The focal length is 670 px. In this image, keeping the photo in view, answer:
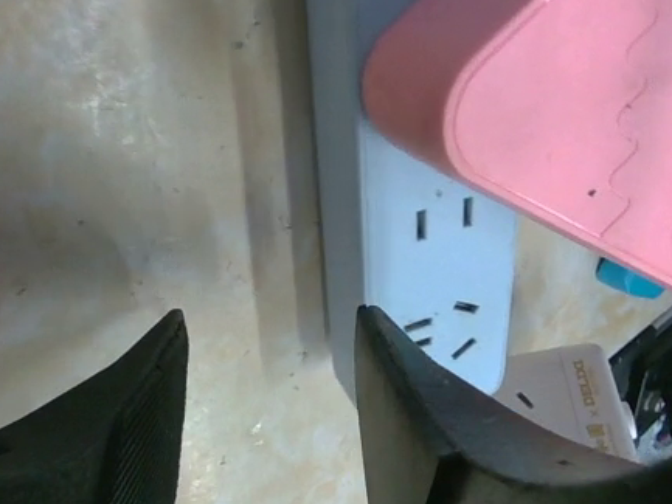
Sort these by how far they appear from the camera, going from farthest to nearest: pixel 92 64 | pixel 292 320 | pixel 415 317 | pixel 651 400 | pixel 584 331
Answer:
pixel 651 400
pixel 584 331
pixel 292 320
pixel 415 317
pixel 92 64

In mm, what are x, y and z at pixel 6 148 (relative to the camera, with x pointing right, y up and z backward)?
(-62, 19, -120)

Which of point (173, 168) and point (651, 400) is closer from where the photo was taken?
point (173, 168)

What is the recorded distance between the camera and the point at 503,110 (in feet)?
0.40

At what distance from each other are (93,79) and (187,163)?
3.0cm

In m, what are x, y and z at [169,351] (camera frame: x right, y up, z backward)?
(-0.029, -0.017, -0.115)

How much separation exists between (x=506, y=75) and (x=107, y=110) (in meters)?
0.08

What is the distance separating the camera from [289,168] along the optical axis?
17.0cm

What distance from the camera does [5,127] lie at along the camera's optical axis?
118 mm

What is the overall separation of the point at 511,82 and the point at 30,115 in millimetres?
88

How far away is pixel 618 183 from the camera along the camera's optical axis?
14.1 cm

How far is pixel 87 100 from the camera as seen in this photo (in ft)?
0.42

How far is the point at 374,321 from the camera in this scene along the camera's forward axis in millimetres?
135

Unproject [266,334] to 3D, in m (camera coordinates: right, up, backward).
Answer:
(-0.020, -0.023, -0.189)

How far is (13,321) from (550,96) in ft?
0.38

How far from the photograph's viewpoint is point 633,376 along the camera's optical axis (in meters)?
0.42

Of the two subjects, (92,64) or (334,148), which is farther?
(334,148)

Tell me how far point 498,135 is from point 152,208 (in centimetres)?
7.5

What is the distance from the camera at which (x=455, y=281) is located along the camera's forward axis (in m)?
0.18

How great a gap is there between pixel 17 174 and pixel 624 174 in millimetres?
120

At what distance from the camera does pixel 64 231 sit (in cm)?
13.4

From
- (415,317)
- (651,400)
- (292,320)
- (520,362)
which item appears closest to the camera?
(415,317)

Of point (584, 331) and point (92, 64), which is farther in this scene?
point (584, 331)
